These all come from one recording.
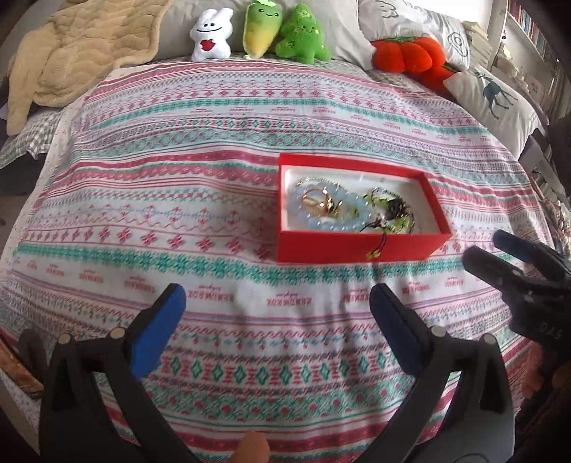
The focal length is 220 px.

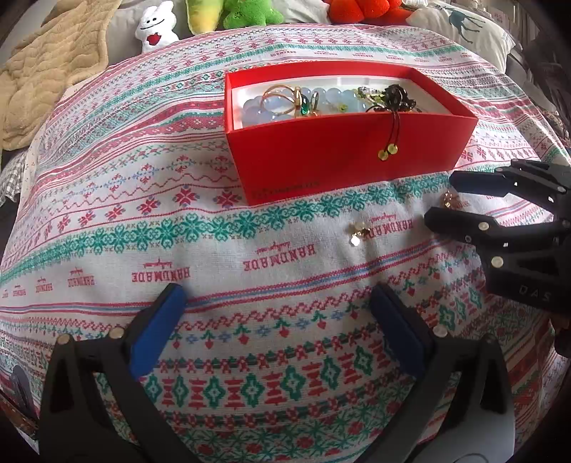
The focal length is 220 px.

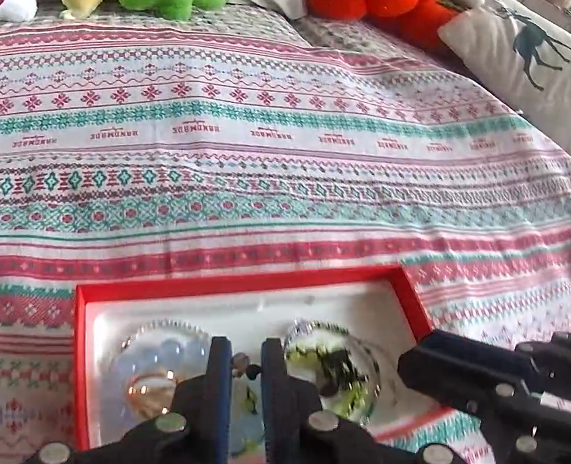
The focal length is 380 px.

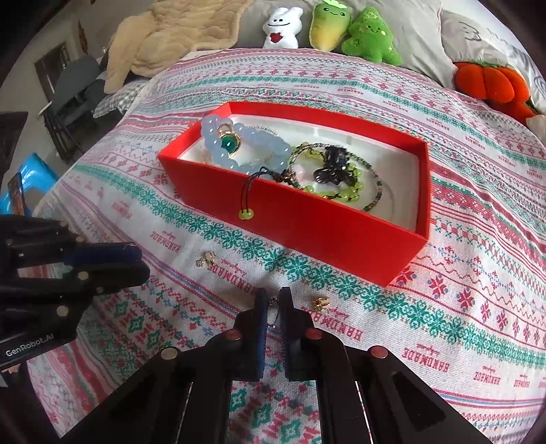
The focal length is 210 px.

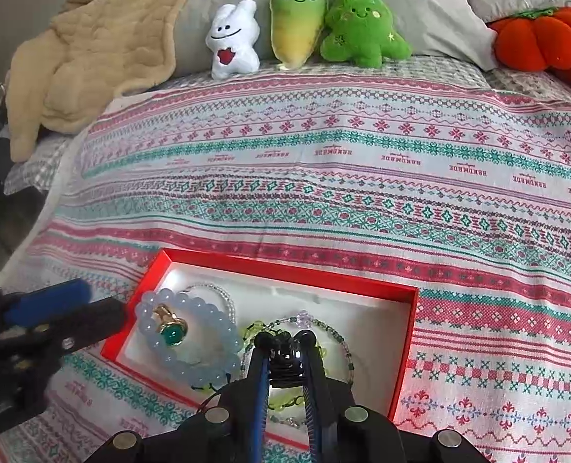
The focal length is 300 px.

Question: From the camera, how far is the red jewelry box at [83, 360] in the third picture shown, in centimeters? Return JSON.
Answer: {"value_cm": 13.6}

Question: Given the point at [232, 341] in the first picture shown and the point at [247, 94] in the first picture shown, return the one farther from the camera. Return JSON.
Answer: {"value": "point at [247, 94] in the first picture shown"}

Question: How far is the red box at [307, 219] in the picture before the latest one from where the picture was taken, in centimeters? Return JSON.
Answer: {"value_cm": 10.5}

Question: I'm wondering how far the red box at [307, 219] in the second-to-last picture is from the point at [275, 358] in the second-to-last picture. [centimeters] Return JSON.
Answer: {"value_cm": 7.9}

